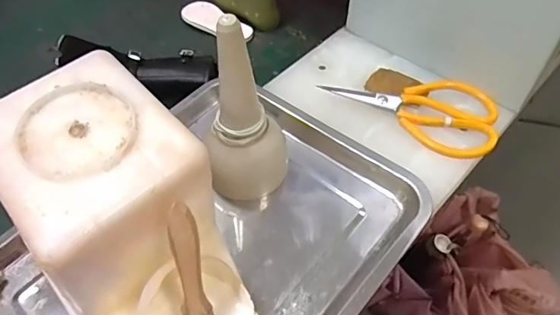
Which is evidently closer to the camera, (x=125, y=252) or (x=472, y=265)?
(x=125, y=252)

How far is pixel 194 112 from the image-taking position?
571 mm

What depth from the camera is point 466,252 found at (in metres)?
1.20

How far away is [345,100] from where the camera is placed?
23.21 inches

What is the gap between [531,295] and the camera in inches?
44.29

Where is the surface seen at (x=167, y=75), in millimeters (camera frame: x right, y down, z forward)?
(-148, -107, 612)

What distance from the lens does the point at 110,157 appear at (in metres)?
0.32

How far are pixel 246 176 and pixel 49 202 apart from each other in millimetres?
212

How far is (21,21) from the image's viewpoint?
2.464 feet

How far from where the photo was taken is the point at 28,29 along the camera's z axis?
743 millimetres

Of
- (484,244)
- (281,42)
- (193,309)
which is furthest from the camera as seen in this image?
(484,244)

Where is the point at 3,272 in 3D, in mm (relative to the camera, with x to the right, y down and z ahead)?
(-262, 109, 444)

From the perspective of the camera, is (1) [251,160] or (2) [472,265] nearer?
(1) [251,160]

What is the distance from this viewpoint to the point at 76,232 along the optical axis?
29.4 cm

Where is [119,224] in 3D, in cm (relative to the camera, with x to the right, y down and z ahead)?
(-10.4, 4.3, 30.8)

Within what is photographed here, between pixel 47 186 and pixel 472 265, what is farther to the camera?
pixel 472 265

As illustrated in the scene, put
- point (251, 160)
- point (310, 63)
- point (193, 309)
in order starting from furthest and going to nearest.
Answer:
point (310, 63) > point (251, 160) > point (193, 309)

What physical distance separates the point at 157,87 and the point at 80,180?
30.8 cm

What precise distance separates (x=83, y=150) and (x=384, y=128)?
0.35 m

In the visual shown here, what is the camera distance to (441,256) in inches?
43.63

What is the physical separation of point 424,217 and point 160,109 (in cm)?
26.4

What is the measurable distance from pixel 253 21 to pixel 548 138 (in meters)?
1.25

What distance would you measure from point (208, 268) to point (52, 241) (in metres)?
0.13
